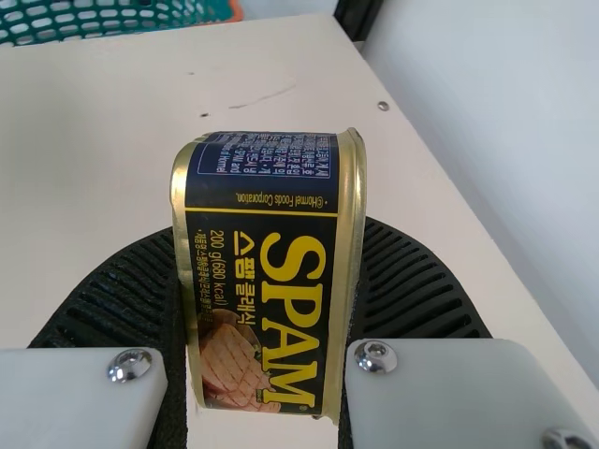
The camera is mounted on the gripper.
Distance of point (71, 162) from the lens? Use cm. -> roughly 31.9 cm
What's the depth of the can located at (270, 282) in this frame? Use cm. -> roughly 9.1 cm
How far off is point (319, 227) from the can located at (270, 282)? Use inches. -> roughly 0.7 in
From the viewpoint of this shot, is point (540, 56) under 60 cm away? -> yep
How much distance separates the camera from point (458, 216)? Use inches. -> roughly 15.3 in
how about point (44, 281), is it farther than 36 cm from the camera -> nope
